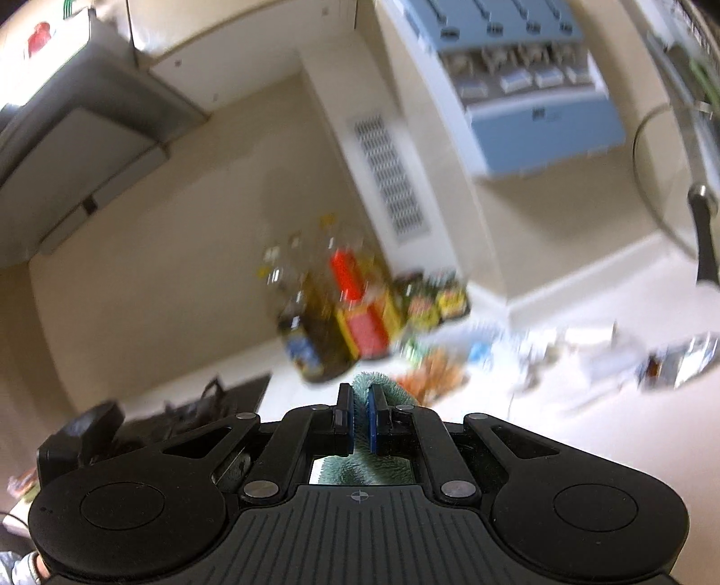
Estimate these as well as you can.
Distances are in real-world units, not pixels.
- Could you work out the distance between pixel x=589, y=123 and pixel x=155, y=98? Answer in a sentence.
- It's about 84.0 cm.
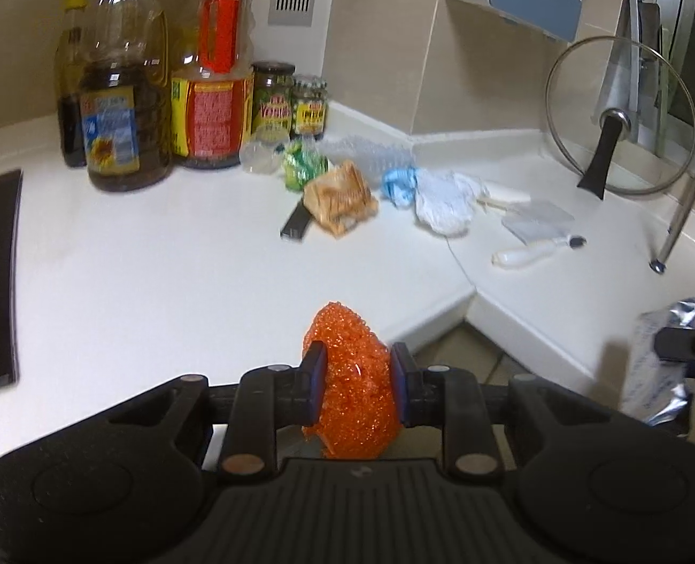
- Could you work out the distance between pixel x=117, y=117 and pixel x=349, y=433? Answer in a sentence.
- It's about 40.7 cm.
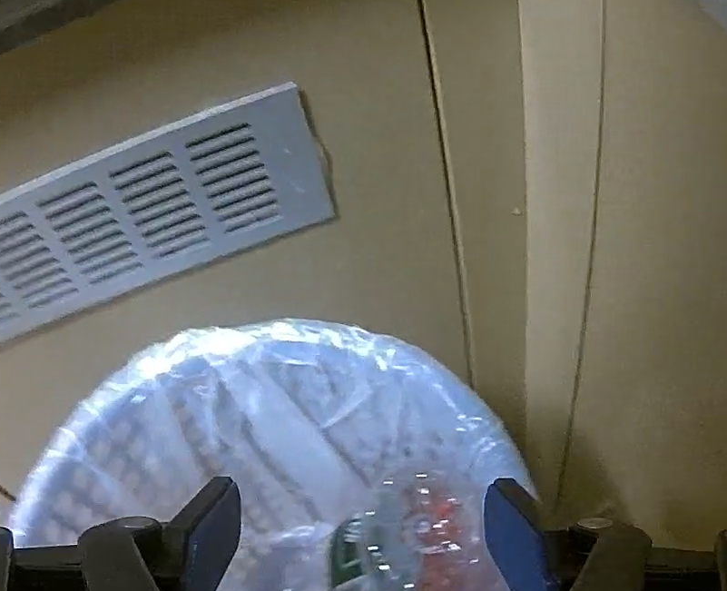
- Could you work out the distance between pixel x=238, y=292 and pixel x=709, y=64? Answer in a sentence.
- It's about 26.4 cm.
